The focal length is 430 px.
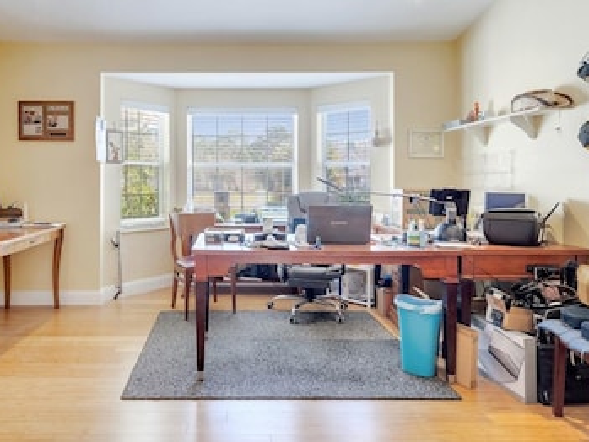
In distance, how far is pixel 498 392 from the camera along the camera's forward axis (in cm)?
286

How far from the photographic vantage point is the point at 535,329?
2.86 m

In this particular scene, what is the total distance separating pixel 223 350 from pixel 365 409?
1.07 meters

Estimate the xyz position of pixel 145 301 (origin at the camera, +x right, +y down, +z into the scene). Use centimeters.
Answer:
(-149, 78, 424)

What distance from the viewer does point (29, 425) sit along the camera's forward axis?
2114 mm

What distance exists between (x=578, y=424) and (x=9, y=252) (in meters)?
3.55

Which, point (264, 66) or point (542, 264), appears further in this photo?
point (264, 66)

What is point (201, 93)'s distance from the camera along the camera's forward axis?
4.90m

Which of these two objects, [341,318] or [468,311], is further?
[341,318]

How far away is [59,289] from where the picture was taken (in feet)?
12.9

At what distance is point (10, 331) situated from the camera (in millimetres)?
3254

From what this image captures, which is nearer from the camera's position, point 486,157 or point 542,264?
point 542,264

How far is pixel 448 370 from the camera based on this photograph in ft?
9.60

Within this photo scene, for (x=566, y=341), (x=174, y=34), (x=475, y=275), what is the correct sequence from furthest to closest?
(x=174, y=34) → (x=475, y=275) → (x=566, y=341)

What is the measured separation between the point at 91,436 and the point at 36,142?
9.41 feet

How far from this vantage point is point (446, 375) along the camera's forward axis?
2925mm

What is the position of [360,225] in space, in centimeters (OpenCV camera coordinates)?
(39, 1, 292)

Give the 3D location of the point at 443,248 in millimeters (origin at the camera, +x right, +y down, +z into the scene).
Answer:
(886, 147, 2916)

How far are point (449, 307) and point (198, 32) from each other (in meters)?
3.00

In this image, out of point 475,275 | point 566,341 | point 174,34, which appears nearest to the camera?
point 566,341

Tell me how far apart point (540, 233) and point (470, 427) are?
4.55 feet

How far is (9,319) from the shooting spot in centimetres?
351

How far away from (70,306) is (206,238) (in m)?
1.92
